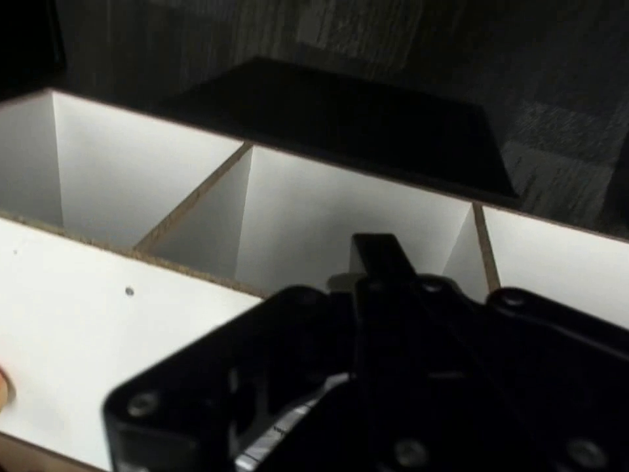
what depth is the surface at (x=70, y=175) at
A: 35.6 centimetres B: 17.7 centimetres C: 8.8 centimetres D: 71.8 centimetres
D: 71.8 centimetres
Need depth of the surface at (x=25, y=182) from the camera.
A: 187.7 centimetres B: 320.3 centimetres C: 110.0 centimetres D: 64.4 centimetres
D: 64.4 centimetres
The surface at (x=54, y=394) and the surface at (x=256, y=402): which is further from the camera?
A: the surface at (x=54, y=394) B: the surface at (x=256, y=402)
A: the surface at (x=54, y=394)
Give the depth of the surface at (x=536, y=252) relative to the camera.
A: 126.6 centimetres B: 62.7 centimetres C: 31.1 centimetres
B: 62.7 centimetres
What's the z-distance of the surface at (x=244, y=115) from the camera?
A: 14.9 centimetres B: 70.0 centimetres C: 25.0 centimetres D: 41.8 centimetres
B: 70.0 centimetres
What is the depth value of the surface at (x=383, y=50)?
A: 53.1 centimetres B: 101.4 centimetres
B: 101.4 centimetres
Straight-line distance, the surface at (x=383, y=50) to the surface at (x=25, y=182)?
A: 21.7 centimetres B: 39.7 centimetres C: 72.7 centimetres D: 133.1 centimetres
C: 72.7 centimetres
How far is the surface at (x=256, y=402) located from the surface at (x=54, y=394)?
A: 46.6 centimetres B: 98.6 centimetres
A: 46.6 centimetres
